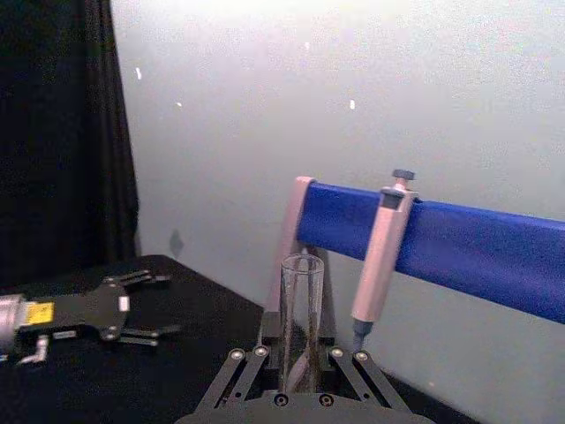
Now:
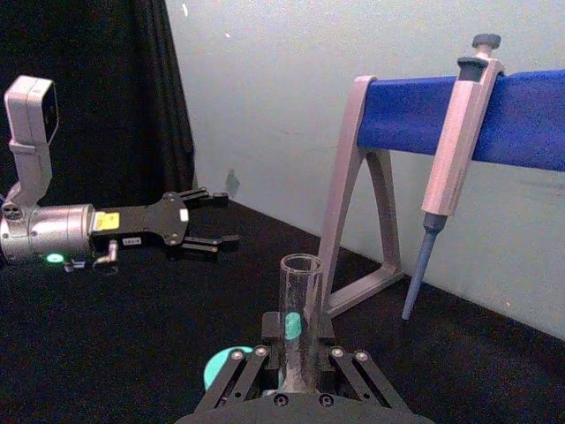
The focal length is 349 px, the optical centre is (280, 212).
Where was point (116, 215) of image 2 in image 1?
[49, 306]
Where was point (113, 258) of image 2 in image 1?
[41, 357]
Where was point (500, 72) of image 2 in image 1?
[416, 199]
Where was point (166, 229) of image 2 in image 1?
[103, 320]
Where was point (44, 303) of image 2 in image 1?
out of view
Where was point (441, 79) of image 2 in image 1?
[369, 193]
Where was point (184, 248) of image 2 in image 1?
[121, 342]
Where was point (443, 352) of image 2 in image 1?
out of view
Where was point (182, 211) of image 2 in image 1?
[122, 299]
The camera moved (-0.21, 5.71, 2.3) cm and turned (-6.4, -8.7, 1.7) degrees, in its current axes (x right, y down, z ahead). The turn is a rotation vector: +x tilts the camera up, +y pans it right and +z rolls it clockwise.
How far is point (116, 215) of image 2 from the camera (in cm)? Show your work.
In image 1: (49, 306)
Lens distortion: small
Without the rotation = (49, 306) rotated by (6.4, 8.7, -1.7) degrees = (125, 265)
Shift in y = 265 − 215 = 50 px
Pixels from centre = 265 − 212 = 53 px
Depth = (focal length × move down − pixels from centre × move ahead) ÷ shift = (349 × 5.71 − 53 × 2.3) ÷ 50 = (1992.79 − 121.9) ÷ 50 = 1870.89 ÷ 50 = 37.4 cm
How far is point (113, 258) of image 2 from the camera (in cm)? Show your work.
In image 1: (41, 357)
Lens distortion: small
Without the rotation = (41, 357) rotated by (6.4, 8.7, -1.7) degrees = (122, 309)
Shift in y = 309 − 258 = 51 px
Pixels from centre = 309 − 212 = 97 px
Depth = (focal length × move down − pixels from centre × move ahead) ÷ shift = (349 × 5.71 − 97 × 2.3) ÷ 51 = (1992.79 − 223.1) ÷ 51 = 1769.69 ÷ 51 = 34.7 cm
